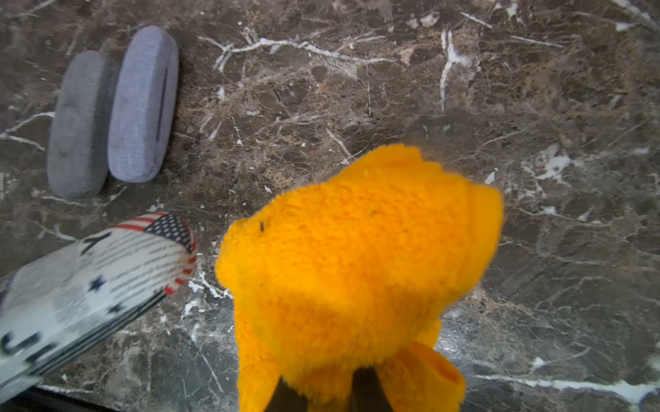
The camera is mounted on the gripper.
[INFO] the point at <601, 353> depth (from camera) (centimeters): 17.3
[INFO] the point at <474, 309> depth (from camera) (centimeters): 19.3
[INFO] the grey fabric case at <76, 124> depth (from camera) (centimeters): 25.7
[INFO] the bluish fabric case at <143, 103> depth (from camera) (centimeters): 23.5
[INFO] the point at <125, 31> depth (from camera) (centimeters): 29.8
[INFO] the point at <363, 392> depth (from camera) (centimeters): 6.0
